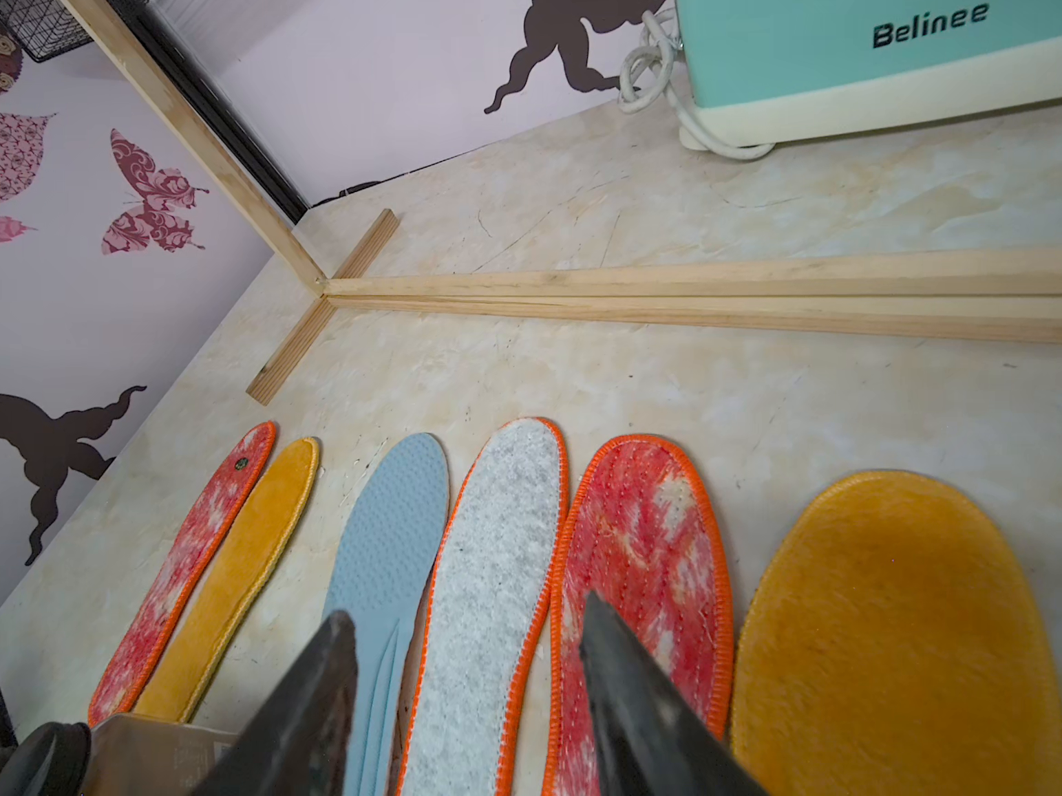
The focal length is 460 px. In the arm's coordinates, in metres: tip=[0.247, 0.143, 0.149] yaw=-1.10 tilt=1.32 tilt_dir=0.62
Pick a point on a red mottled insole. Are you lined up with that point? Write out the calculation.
Red mottled insole: pixel (219, 501)
Where the gripper would land if lowered straight down: (643, 754)
Offset right in the picture ≈ -0.333 m
Offset up in the picture ≈ 0.192 m
Picture right, in the arm's axes = (cos(yaw), sin(yaw)) = (cos(-1.10), sin(-1.10)) = (0.454, -0.891)
Picture up, in the arm's axes = (-sin(yaw), cos(yaw)) = (0.891, 0.454)
Move = offset right × picture right + offset up × picture up = -0.333 × (0.454, -0.891) + 0.192 × (0.891, 0.454) = (0.020, 0.384) m
Goal = tip + move = (0.247, 0.143) + (0.020, 0.384) = (0.267, 0.527) m
Length of the move = √(0.020² + 0.384²) = 0.385 m
Lined up (within 0.02 m)? 0.385 ≥ 0.02, so no
